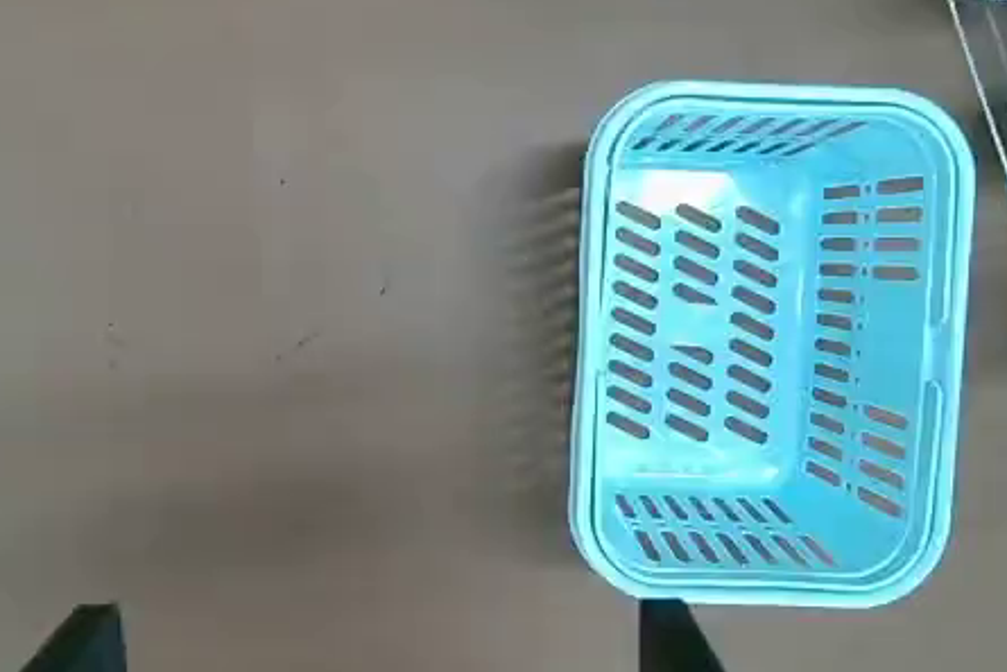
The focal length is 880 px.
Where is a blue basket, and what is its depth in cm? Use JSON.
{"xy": [772, 340], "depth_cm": 60.3}
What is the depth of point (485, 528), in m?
0.614
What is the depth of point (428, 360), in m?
0.608
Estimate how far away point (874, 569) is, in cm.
47.5
